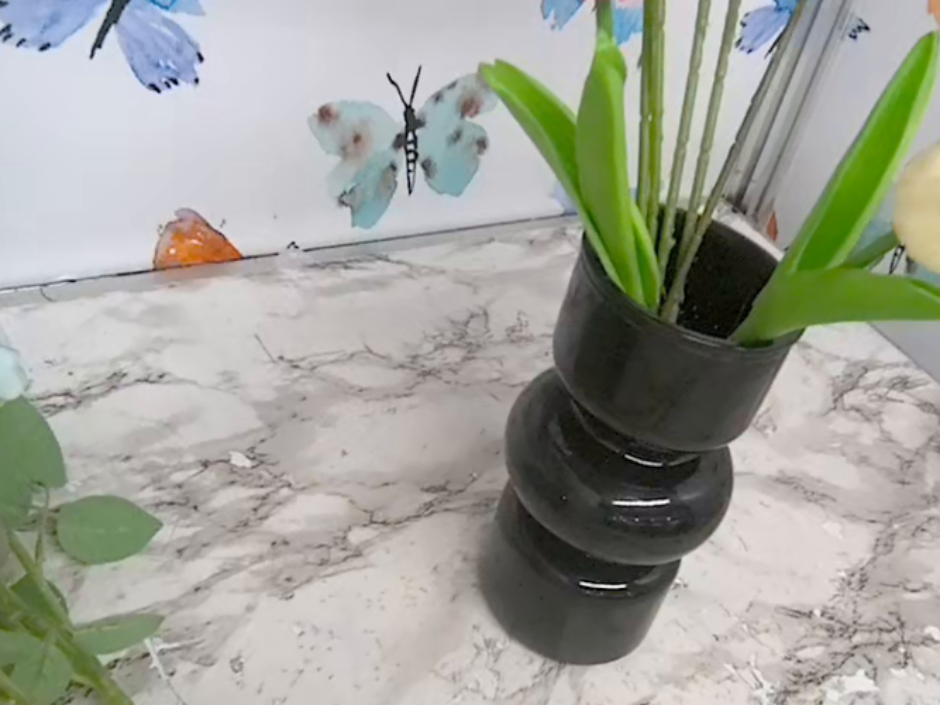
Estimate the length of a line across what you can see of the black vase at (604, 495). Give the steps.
Actual size ≈ 19.5 cm
Endpoints: (541, 653), (713, 226)
Size in the image = √((713 − 541)² + (653 − 226)²) = 460 px
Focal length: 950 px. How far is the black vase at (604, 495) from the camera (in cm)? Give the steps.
Distance = focal length × actual size / size in the image = 950 × 19.5 / 460 = 40.3 cm
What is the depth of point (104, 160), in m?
0.535
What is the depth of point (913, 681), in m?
0.501
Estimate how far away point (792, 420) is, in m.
0.642
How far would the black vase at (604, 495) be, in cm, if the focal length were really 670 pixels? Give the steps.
Distance = focal length × actual size / size in the image = 670 × 19.5 / 460 = 28.4 cm
